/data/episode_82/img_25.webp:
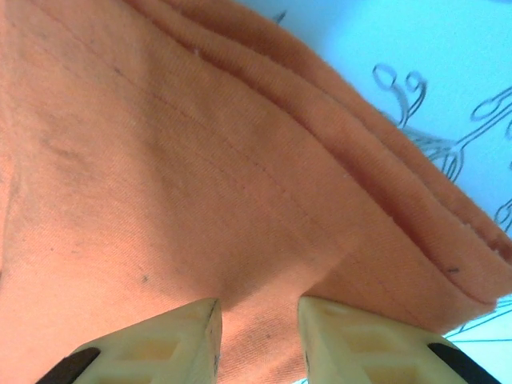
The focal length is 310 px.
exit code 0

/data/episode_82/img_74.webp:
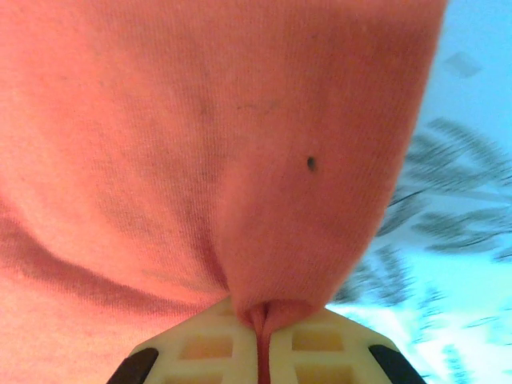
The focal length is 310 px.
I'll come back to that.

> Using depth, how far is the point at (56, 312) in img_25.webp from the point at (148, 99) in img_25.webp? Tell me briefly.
Approximately 4.4 inches.
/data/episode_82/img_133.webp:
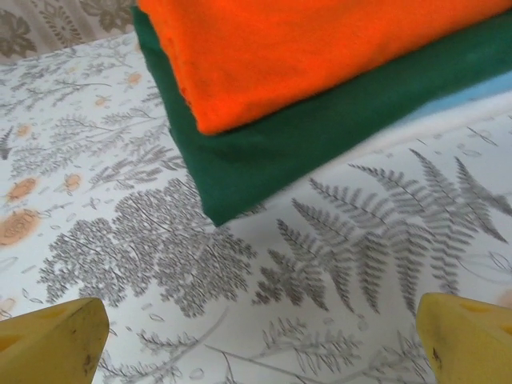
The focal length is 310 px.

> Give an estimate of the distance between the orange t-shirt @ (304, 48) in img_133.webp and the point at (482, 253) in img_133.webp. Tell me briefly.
It comes to 5.8 inches.
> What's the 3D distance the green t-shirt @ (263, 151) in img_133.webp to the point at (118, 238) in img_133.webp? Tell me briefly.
I get 4.7 inches.
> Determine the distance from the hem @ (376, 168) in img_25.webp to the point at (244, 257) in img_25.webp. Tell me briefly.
Around 1.7 inches.
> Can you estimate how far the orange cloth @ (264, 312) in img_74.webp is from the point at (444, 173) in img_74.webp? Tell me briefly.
About 2.3 inches apart.
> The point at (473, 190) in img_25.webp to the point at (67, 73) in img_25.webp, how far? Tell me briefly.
Straight line: 4.1 inches.
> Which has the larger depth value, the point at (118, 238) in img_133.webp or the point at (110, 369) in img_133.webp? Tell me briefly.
The point at (118, 238) in img_133.webp, by depth.
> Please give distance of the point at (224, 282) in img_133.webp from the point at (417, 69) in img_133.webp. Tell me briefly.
It's about 6.3 inches.
